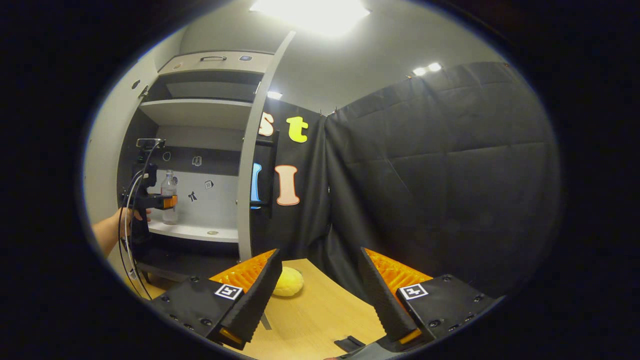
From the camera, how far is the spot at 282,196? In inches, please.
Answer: about 39.6 in
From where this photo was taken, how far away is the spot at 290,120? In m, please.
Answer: about 1.119 m
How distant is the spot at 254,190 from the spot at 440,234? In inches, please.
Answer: about 40.0 in
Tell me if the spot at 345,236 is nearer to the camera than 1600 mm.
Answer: yes
